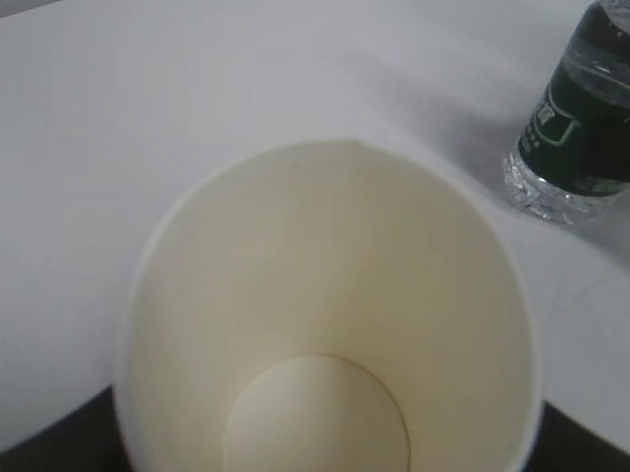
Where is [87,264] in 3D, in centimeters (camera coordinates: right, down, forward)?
(-10.5, 2.0, 22.5)

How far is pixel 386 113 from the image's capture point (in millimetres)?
315

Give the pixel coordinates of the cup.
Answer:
[325,325]

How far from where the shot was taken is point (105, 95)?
0.30m

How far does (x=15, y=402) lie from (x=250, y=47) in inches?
10.46

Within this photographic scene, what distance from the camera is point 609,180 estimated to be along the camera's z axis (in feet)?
0.77

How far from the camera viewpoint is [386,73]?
0.34m

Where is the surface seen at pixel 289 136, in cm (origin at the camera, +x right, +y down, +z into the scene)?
(-1.5, -5.1, 29.4)

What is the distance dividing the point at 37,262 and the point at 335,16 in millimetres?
287

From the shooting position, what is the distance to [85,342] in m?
0.20

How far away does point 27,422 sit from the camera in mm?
180

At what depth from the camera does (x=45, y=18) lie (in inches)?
14.10

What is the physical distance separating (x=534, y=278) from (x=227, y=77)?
22.6 cm

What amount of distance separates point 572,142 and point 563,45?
20.3cm

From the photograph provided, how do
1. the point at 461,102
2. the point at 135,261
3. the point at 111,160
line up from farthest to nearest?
1. the point at 461,102
2. the point at 111,160
3. the point at 135,261

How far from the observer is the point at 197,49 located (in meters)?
0.35

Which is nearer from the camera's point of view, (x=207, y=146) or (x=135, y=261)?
(x=135, y=261)

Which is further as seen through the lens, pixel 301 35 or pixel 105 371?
pixel 301 35
